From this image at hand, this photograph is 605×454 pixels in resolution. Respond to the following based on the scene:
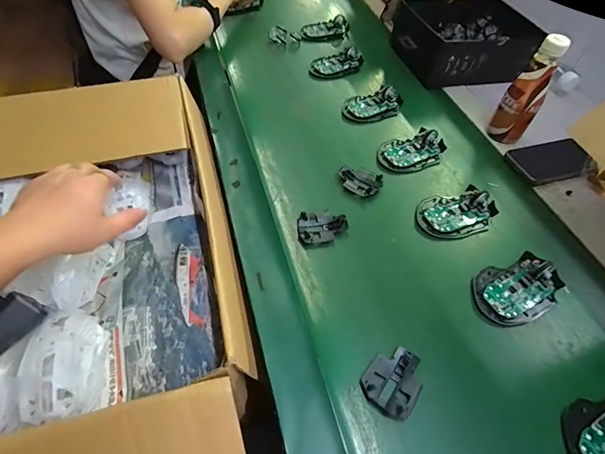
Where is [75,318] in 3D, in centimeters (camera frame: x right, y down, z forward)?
(-23.9, 9.6, 38.9)

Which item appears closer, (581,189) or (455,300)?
(455,300)

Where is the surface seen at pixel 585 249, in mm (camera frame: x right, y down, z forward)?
(375, 30, 491)

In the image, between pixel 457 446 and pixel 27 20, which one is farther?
pixel 27 20

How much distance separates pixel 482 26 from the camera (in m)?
0.809

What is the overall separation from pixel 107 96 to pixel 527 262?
2.152 ft

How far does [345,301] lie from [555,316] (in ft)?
0.815

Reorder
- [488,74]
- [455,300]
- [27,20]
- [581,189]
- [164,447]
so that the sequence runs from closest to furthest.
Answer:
[164,447] → [455,300] → [581,189] → [488,74] → [27,20]

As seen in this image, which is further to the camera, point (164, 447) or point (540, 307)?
point (540, 307)

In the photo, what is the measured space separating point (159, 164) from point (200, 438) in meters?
0.405

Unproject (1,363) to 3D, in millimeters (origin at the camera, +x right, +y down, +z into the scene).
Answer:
(-283, 129, 347)

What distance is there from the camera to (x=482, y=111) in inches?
26.64

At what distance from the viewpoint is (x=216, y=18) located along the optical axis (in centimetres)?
72.8

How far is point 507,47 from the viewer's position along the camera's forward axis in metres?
0.674

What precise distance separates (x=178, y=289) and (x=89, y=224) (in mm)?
125

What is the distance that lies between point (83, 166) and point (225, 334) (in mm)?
245

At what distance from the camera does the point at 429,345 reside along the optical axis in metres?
0.401

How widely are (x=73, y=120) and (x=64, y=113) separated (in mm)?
16

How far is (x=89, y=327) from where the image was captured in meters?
0.389

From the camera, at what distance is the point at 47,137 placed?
567 millimetres

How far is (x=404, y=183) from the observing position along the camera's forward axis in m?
0.550

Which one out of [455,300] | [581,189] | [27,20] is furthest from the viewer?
[27,20]

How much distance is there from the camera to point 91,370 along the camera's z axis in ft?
1.242
